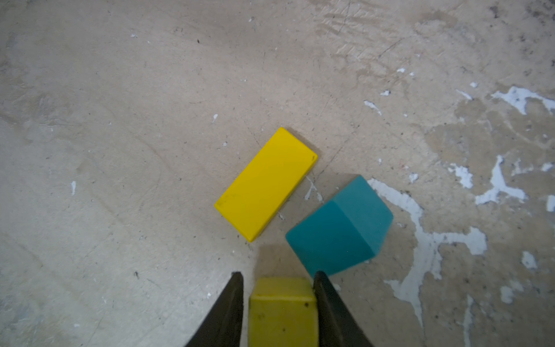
Question: Along the viewing direction, how far away is the surface at <139, 114>? Round it. Use a full sentence.
Answer: The distance from the camera to the surface at <139, 114> is 14 centimeters.

Question: What is the depth value of the surface at <257, 220>? Round it. Use a full sentence.
Answer: The distance from the camera to the surface at <257, 220> comes out to 10 centimeters.

Question: which of the surface at <146, 23> and the surface at <481, 112> does the camera see from farther away
Use a full sentence.
Answer: Between the surface at <146, 23> and the surface at <481, 112>, the object deeper in the scene is the surface at <146, 23>.

Question: What's the range from the camera to the surface at <436, 87>? Round it. Use a full sentence.
Answer: The depth of the surface at <436, 87> is 13 centimeters.

Question: Can you tell me whether the surface at <269, 13> or the surface at <397, 334> is closer to the camera? Use a full sentence.
Answer: Between the surface at <269, 13> and the surface at <397, 334>, the one more in the foreground is the surface at <397, 334>.

